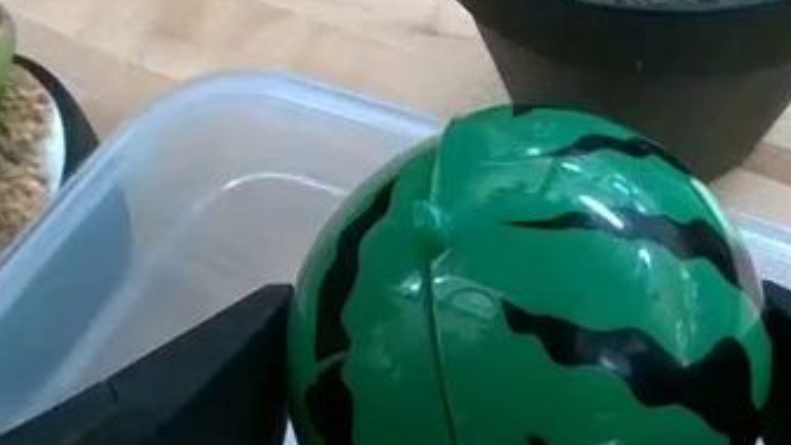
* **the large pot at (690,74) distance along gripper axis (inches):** 2.2
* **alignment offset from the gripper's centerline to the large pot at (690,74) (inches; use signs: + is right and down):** [1.5, -0.9]
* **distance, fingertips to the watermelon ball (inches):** 1.3
